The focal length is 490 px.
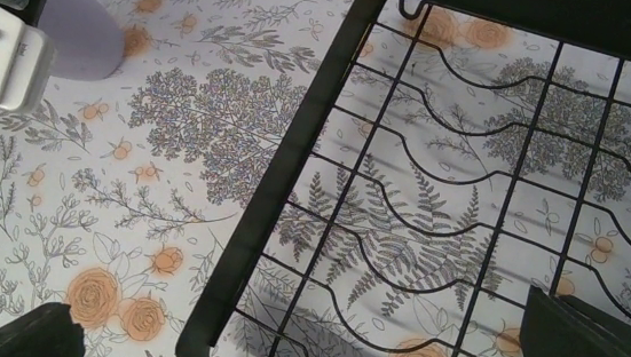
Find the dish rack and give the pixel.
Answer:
(297,160)

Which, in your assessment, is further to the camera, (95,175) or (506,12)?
(95,175)

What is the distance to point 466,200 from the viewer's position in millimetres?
319

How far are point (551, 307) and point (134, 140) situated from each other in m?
0.328

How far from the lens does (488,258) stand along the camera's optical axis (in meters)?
0.302

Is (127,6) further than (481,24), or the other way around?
(127,6)

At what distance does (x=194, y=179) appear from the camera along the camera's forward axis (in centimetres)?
34.7

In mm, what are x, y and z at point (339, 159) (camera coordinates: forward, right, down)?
(339, 16, -13)

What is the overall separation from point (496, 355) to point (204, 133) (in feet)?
0.784

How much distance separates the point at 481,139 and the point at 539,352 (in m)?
0.248

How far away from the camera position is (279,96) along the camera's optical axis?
1.186ft

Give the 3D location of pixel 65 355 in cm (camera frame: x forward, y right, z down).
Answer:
(9.1, -4.7, 3.3)

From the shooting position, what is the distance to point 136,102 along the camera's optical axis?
37.4cm

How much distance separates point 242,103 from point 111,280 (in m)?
0.153

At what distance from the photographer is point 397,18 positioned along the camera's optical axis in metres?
0.372

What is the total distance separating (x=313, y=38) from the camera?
0.374m

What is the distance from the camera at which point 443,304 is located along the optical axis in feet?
0.984

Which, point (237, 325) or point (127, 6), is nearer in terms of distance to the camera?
point (237, 325)
